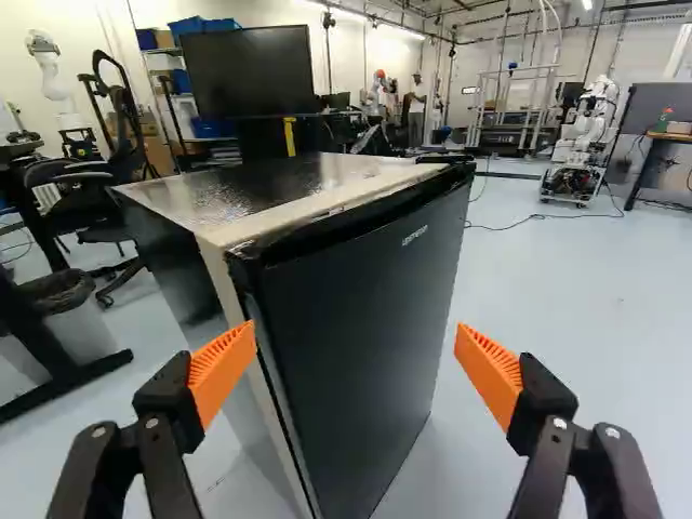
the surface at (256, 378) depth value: 28.6cm.
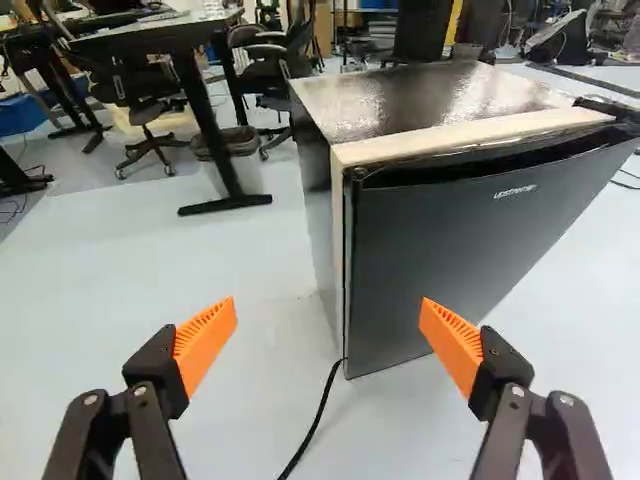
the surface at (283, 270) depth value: 112.9cm.
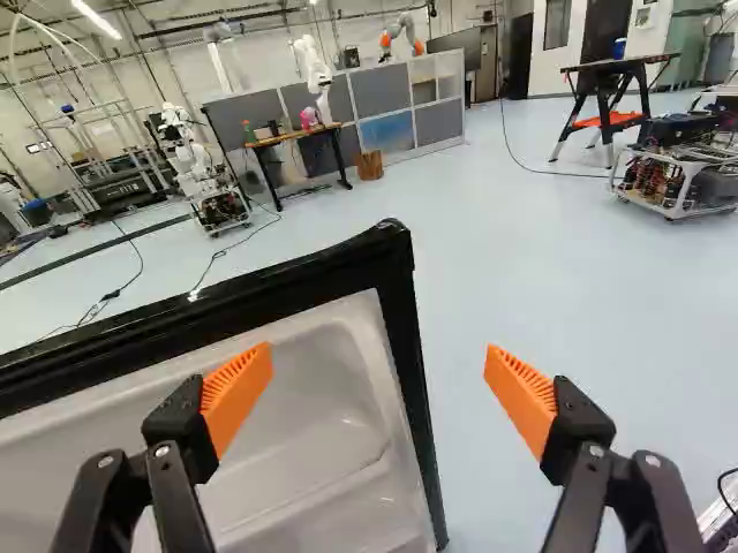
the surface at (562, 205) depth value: 201.4cm.
